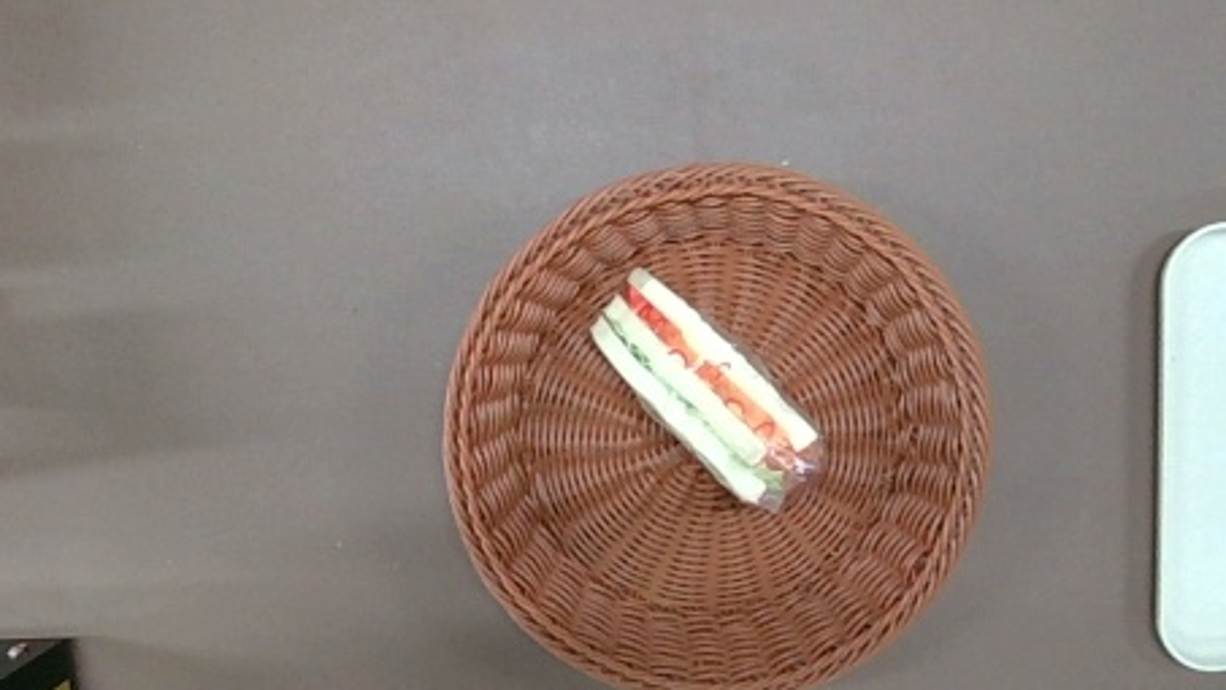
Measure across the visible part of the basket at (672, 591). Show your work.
Physical size ≈ 29.0 cm
Edge pixels: (445, 434), (989, 434)
Apparent size = 989 - 445 = 544 px
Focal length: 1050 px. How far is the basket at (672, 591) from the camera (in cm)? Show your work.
Depth = focal length · physical size / apparent size = 1050 · 29.0 / 544 = 56.0 cm
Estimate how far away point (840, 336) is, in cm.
59.5
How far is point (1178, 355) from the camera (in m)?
0.604
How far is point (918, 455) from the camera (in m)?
0.589
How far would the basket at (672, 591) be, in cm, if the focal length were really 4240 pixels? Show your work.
Depth = focal length · physical size / apparent size = 4240 · 29.0 / 544 = 226.0 cm
